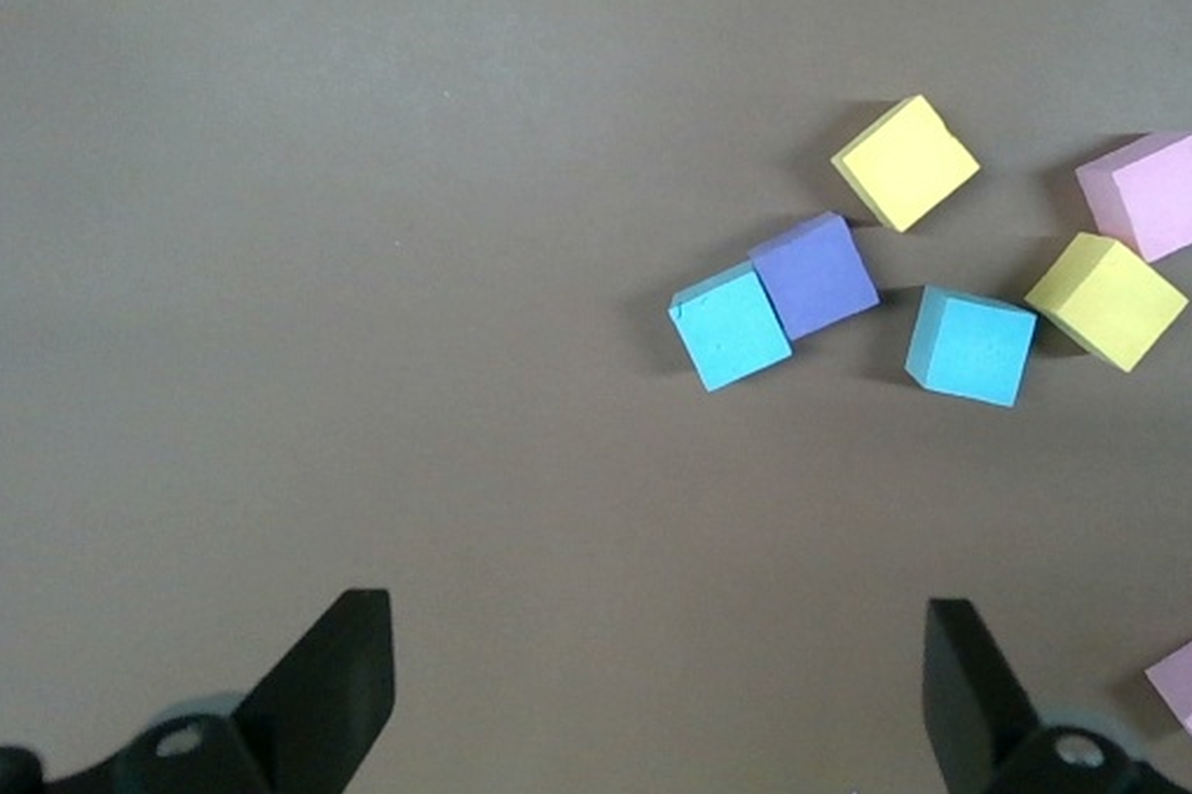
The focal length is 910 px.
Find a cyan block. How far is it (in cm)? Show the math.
Location: (727, 326)
Opposite edges: (706, 279), (752, 372)
Span in pixels = √((752 - 706)² + (372 - 279)²) = 104 px
Real span ≈ 6.5 cm
Depth = focal length · real span / span in pixels = 910 · 6.5 / 104 = 56.9 cm
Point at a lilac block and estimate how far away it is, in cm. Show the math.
Location: (811, 268)
Opposite edges: (792, 228), (835, 319)
Span in pixels = √((835 - 792)² + (319 - 228)²) = 101 px
Real span ≈ 6.3 cm
Depth = focal length · real span / span in pixels = 910 · 6.3 / 101 = 56.8 cm
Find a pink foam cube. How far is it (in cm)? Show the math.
Location: (1155, 193)
Opposite edges: (1133, 141), (1179, 249)
Span in pixels = √((1179 - 1133)² + (249 - 141)²) = 117 px
Real span ≈ 7.5 cm
Depth = focal length · real span / span in pixels = 910 · 7.5 / 117 = 58.3 cm
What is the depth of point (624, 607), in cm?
66.3
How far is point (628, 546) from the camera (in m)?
0.655
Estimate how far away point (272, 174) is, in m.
0.614
